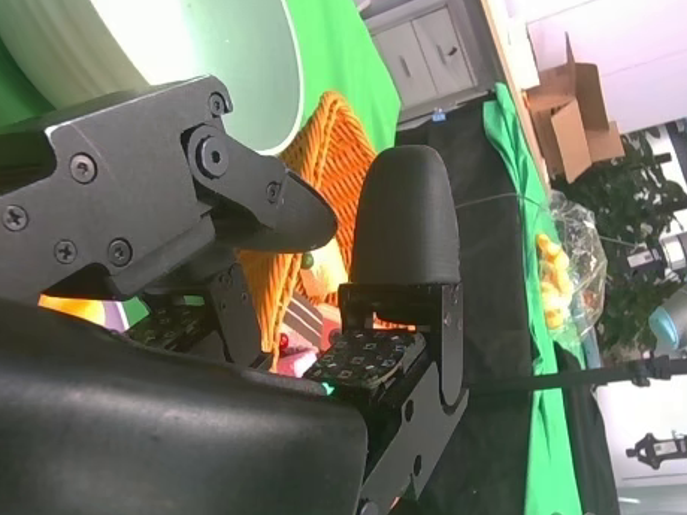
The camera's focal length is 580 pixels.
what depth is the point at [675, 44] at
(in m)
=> 2.48
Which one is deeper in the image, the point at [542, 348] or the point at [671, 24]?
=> point at [671, 24]
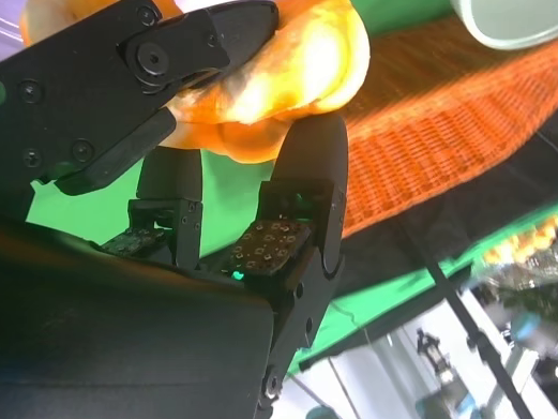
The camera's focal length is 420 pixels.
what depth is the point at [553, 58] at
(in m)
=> 0.28
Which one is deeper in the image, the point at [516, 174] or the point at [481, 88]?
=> point at [516, 174]
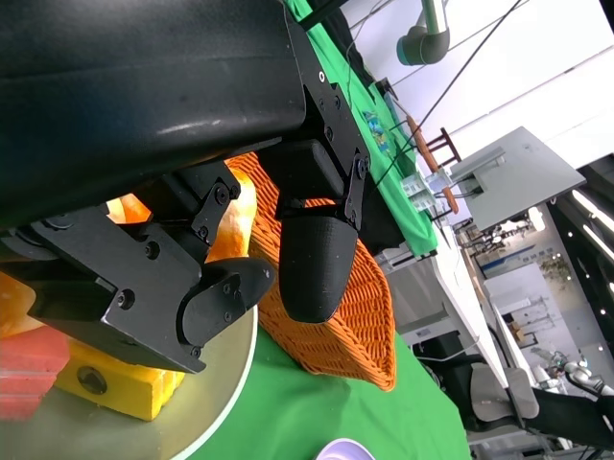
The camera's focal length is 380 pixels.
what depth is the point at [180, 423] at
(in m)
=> 0.17
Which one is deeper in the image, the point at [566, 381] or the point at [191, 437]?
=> point at [566, 381]
